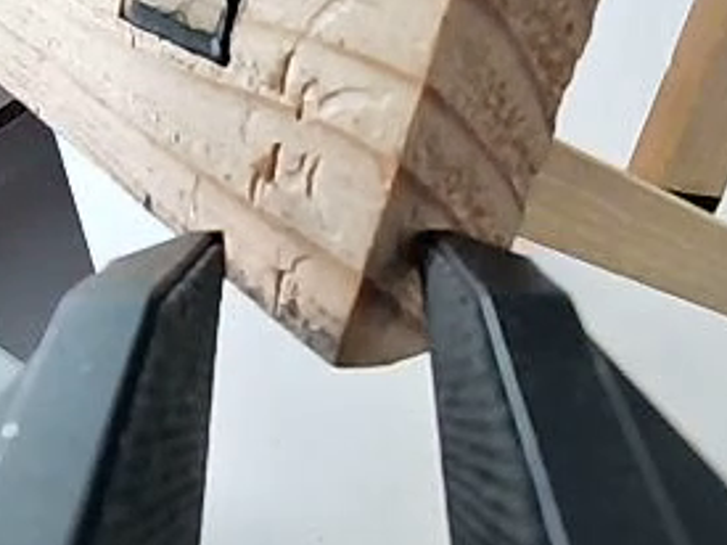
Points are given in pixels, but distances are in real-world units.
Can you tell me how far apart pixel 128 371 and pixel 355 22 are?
5.3cm

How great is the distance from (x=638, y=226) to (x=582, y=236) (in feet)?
0.041

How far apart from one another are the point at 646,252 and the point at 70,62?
0.381 ft

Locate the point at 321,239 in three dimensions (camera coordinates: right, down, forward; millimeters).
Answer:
(-6, -4, 103)

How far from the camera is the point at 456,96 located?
0.095 m

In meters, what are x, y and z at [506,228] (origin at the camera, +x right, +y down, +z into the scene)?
(0.019, -0.006, 0.108)

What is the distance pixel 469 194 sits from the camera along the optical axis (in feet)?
0.334

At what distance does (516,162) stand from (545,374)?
0.135 feet

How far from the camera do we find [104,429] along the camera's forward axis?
65mm

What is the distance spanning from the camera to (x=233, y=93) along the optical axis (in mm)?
116

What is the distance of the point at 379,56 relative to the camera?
9.6 centimetres

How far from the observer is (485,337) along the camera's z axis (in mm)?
76

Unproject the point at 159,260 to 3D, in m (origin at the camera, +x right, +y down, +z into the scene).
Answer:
(-0.023, -0.001, 0.089)

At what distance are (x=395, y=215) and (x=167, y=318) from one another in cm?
3.2

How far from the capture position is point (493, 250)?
9.4 centimetres

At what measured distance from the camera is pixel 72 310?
77 millimetres

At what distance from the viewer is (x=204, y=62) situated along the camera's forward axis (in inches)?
4.77
